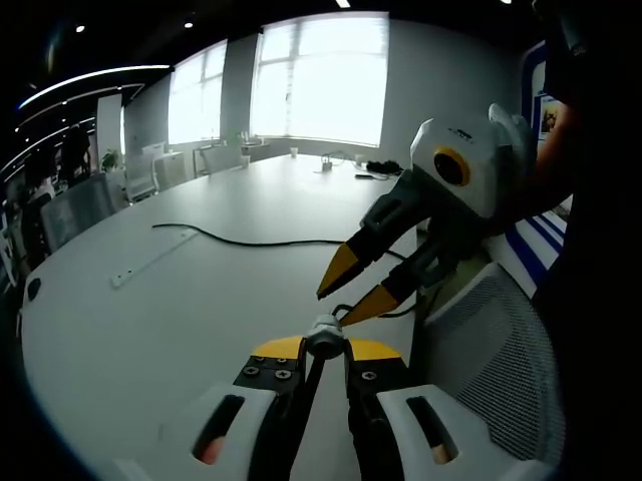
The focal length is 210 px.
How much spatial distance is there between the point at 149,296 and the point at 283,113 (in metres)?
2.857

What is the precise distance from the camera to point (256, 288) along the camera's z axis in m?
0.378

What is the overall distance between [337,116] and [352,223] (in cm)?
214.7

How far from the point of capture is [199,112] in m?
2.894

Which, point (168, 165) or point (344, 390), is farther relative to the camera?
point (168, 165)

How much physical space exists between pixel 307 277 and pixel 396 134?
217.0 cm

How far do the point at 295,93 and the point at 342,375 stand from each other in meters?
2.970

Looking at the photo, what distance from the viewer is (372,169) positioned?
152.8 centimetres

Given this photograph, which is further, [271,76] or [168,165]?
[168,165]

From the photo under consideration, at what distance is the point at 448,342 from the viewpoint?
0.843 feet

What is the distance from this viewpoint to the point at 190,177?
10.169ft

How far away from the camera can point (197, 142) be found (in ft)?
10.286

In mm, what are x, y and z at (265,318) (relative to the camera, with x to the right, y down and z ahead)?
(-96, 122, 320)

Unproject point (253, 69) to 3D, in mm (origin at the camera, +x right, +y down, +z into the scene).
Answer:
(-1062, -2580, 2237)

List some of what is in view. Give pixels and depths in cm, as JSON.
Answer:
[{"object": "gland", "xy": [323, 336], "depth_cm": 10.5}]

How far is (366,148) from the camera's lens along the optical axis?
7.270 feet

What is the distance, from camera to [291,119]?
2.465 m

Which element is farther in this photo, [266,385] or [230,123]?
[230,123]
